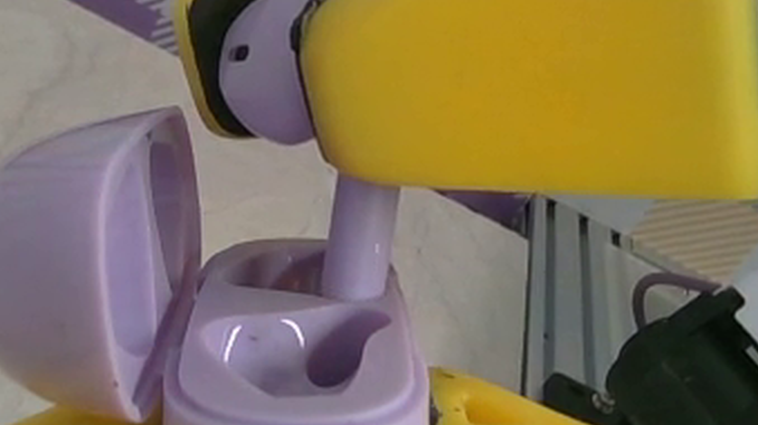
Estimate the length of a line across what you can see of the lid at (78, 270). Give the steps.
Actual size ≈ 2.2 cm
Endpoints: (78, 128), (78, 408)
Size in the image = 408 − 128 = 280 px
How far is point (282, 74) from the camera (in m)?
0.081
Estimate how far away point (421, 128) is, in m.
0.074
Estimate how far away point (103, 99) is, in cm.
60.5
